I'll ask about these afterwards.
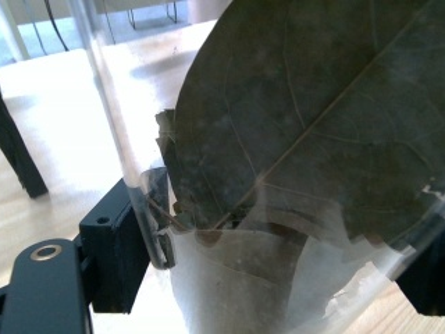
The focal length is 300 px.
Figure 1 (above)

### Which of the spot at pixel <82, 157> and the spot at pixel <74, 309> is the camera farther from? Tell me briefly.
Probably the spot at pixel <82, 157>.

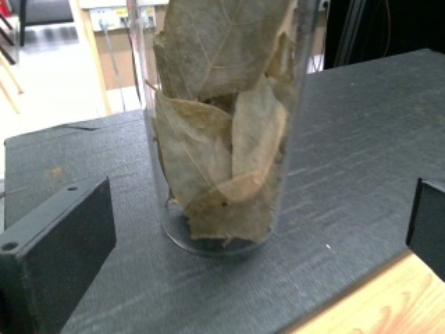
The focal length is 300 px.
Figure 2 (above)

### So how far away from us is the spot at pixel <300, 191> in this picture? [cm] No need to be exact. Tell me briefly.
Somewhere near 18 cm.

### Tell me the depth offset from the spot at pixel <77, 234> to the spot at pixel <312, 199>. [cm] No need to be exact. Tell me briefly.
About 10 cm.

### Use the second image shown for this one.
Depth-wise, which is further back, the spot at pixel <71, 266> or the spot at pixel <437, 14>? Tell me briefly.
I think the spot at pixel <437, 14>.

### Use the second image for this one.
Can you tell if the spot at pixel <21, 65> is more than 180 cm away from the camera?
Yes

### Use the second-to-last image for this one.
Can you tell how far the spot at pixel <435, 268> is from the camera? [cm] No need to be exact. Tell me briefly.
It's roughly 7 cm from the lens.

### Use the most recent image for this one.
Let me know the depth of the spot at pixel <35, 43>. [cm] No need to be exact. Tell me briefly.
Around 285 cm.

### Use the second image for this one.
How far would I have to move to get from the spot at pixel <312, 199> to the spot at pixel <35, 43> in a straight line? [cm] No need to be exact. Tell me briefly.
The distance is about 343 cm.

